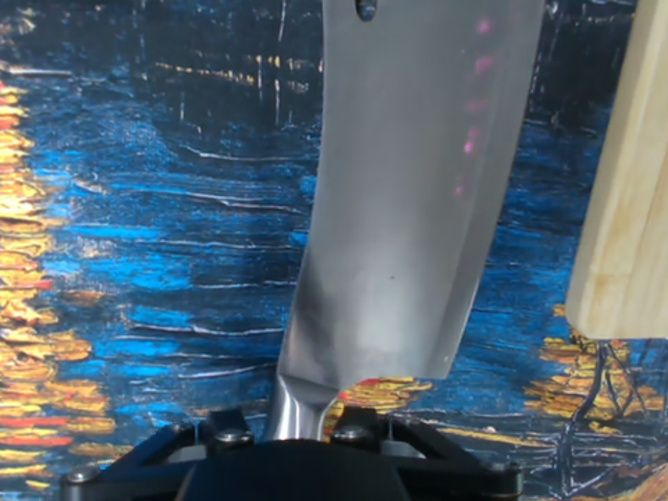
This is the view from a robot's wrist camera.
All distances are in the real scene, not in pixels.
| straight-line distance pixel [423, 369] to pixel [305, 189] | 102 millimetres |
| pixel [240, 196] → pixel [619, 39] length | 159 millimetres |
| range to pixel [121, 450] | 261 millimetres |
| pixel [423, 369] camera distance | 285 millimetres |
